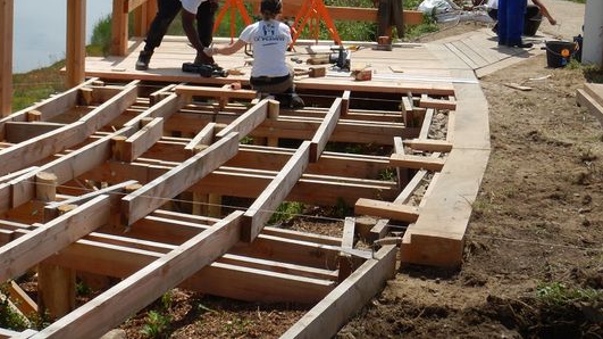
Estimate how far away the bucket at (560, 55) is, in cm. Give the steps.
Endpoints: (545, 48), (575, 48)
Physical size ≈ 32.1 cm
Size in the image = 575 − 545 = 30 px
Focal length ≈ 980 px
Depth = focal length × physical size / size in the image = 980 × 32.1 / 30 = 1048.6 cm
